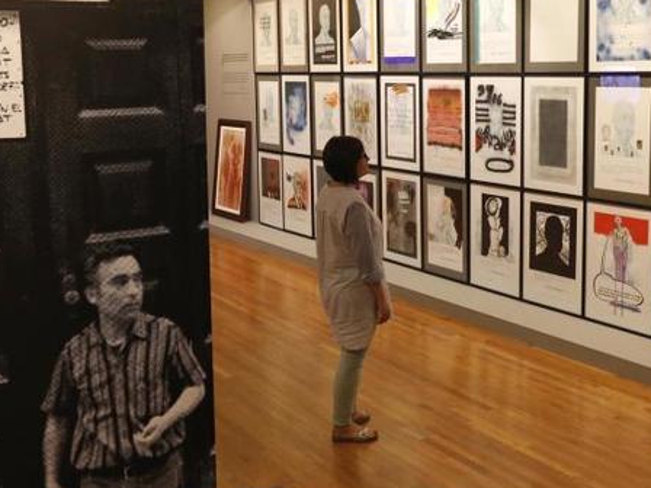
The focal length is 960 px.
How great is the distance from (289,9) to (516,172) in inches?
136

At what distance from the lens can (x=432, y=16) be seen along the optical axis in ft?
23.2

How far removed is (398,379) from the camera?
18.8 feet

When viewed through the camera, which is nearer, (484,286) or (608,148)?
(608,148)

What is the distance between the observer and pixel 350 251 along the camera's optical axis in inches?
177

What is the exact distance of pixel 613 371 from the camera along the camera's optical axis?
18.6 feet

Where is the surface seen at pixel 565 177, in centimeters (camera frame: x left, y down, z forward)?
(-155, -42, 608)

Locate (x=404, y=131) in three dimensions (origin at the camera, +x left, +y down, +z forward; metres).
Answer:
(-0.63, -0.89, 7.56)

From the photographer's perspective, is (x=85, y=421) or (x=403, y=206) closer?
(x=85, y=421)

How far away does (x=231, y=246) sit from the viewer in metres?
10.2

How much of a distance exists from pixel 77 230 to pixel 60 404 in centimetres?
47

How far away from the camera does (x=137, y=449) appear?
269 centimetres

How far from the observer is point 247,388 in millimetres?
5644

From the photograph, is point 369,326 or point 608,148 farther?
point 608,148

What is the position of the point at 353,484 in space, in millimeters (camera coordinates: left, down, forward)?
(-129, 1073, 4323)

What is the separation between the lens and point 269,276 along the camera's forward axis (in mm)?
8609

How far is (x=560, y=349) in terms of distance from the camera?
6.07 meters

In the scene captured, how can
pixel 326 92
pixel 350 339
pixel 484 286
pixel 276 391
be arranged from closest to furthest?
pixel 350 339
pixel 276 391
pixel 484 286
pixel 326 92

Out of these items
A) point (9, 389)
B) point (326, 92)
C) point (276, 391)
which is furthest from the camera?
point (326, 92)

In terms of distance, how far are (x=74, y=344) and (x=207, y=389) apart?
0.40 metres

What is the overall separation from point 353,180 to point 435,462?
54.3 inches

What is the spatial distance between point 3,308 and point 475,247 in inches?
193

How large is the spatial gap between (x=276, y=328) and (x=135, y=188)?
14.5 ft
